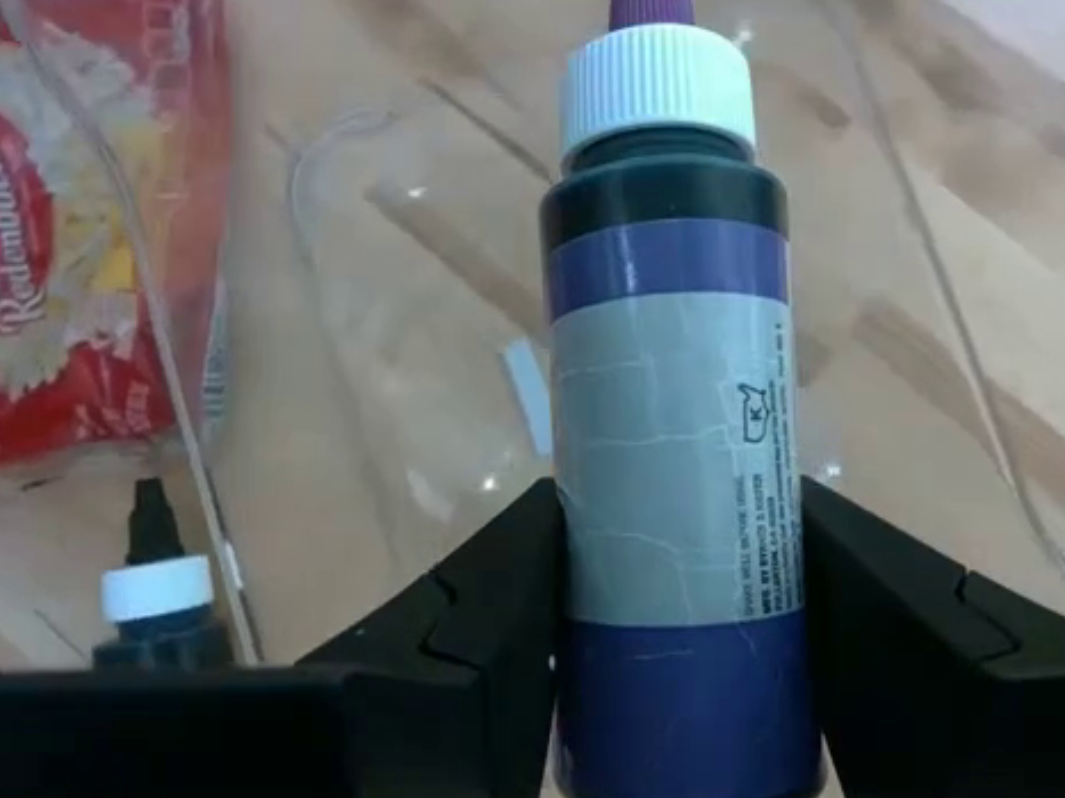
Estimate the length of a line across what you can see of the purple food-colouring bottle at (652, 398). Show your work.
Actual size ≈ 3.1 cm
Opposite edges: (553, 401), (794, 394)
Size in pixels = √((794 - 553)² + (401 - 394)²) = 241 px
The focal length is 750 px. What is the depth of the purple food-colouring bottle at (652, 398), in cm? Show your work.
Depth = focal length × actual size / size in pixels = 750 × 3.1 / 241 = 9.6 cm
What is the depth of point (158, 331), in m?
0.218
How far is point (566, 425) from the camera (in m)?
0.096
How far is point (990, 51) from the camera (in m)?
0.264
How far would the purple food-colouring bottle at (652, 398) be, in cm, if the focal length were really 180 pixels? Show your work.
Depth = focal length × actual size / size in pixels = 180 × 3.1 / 241 = 2.3 cm
